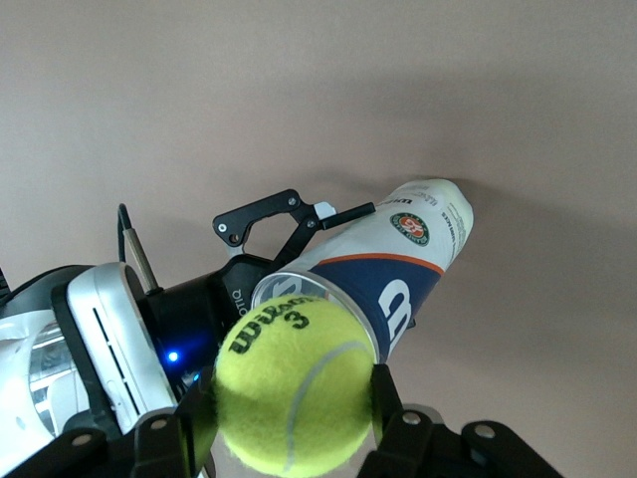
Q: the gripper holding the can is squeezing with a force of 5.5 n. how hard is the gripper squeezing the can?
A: 5.5 n
Q: Which is closer: the spot at (372, 26), the spot at (241, 364)?
A: Comparing the spot at (372, 26) with the spot at (241, 364), the nearer to the camera is the spot at (241, 364).
Q: How far from the camera would you say the spot at (562, 397) is?
A: Measured from the camera, the spot at (562, 397) is 351 mm away.
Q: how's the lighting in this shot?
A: it's fairly dim and soft, with blurry shadows on the plain wall-like background.
Q: which is deeper the spot at (359, 460) or the spot at (300, 418)
A: For the spot at (359, 460) versus the spot at (300, 418), the deeper object is the spot at (359, 460).
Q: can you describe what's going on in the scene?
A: a yellow-green tennis ball sits between the black gripper fingers at the bottom of the view, right by the open end of a white and navy tube-shaped can. another robot arm with a black gripper is holding the can from the left. the background is a plain greyish-beige surface.
Q: Give me the depth of the ball seen at (294, 384).
A: From where the picture was taken, the ball seen at (294, 384) is about 125 mm away.
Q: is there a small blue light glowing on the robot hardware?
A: yes, there's a small blue light lit up on the black part at the left.
